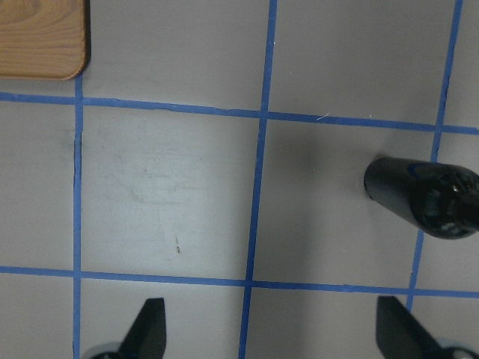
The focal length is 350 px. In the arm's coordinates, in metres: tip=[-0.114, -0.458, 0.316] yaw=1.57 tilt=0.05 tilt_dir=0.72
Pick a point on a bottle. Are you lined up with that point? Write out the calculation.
Bottle: pixel (435, 196)
Going straight down, the gripper lands at: (243, 189)
Gap right in the image ≈ 0.175 m
Gap up in the image ≈ 0.018 m, after correcting for the viewing angle (in raw pixels, the point is below the landing spot)
Image right, in the arm's axes = (cos(yaw), sin(yaw)) = (cos(1.57), sin(1.57)) = (0.001, 1.000)
Image up, in the arm's axes = (-sin(yaw), cos(yaw)) = (-1.000, 0.001)
Move = gap right × image right + gap up × image up = 0.175 × (0.001, 1.000) + 0.018 × (-1.000, 0.001) = (-0.018, 0.175) m
Target = tip + move = (-0.114, -0.458) + (-0.018, 0.175) = (-0.132, -0.283) m
Distance to move = √((-0.018)² + 0.175²) = 0.176 m
Lined up (within 0.02 m)? 0.176 ≥ 0.02, so no
